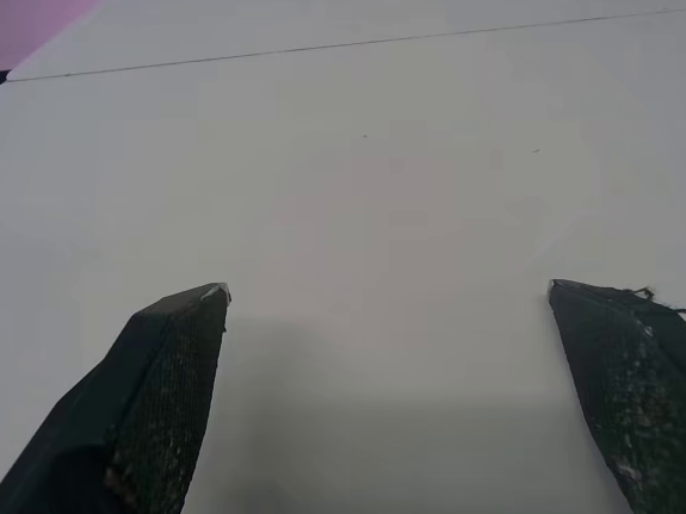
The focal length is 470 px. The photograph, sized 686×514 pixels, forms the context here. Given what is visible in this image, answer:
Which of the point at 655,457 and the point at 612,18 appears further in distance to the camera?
the point at 612,18

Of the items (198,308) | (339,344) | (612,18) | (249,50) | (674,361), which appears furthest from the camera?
(249,50)

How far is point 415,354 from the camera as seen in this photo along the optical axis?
0.104m

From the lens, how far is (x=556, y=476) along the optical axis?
8.4 centimetres

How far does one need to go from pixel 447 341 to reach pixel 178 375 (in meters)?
0.058

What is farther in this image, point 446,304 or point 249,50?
point 249,50

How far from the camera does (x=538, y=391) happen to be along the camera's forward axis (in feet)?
0.311

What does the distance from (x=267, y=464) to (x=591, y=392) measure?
6.0cm

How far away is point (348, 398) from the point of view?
9.8 centimetres

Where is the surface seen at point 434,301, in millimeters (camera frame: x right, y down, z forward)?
(22, 11, 113)

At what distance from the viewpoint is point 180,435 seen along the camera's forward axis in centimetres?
7.4

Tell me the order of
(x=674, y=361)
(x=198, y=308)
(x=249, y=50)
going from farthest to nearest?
(x=249, y=50) → (x=198, y=308) → (x=674, y=361)

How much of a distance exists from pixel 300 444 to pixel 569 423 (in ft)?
0.172

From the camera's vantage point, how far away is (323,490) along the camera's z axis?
8.5cm

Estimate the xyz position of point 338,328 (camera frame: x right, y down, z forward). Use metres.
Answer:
(-0.001, 0.017, 0.111)

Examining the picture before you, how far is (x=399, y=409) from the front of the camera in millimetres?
96

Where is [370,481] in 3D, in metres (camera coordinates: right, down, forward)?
(0.005, 0.042, 0.087)

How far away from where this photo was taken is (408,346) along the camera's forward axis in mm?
106

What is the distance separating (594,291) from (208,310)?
0.071 meters

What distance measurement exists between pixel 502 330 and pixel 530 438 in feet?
0.079

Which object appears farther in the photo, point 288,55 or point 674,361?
point 288,55

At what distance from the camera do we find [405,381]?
0.329 ft

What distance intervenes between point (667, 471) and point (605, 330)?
22 mm
